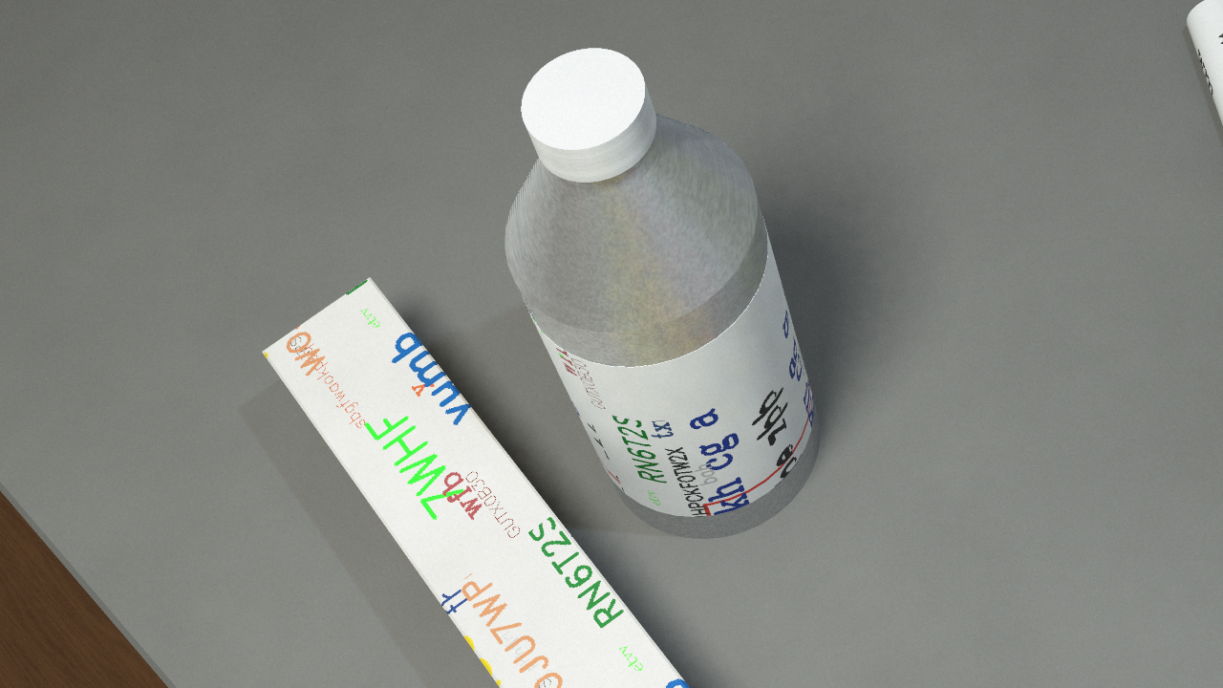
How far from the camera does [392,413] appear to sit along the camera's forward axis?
58.8 cm

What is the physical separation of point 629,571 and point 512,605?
58 mm

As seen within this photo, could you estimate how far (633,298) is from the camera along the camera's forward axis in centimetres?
49.1

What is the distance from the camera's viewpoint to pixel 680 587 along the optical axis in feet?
1.928

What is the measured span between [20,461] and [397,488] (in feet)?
0.536

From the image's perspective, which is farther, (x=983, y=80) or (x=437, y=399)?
(x=983, y=80)

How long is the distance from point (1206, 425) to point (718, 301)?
0.550 ft

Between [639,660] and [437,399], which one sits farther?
[437,399]

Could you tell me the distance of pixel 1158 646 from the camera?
54.6cm

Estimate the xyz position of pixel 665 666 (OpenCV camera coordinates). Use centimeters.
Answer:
(1.4, 8.5, 52.7)

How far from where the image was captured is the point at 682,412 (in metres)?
0.530

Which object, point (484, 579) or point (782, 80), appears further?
point (782, 80)

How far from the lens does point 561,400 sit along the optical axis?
630 millimetres

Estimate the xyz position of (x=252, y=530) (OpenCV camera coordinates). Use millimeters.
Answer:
(-113, 59, 631)

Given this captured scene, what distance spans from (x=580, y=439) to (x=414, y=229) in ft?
0.348

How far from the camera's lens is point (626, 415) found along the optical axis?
534 millimetres

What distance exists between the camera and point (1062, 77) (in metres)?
0.652
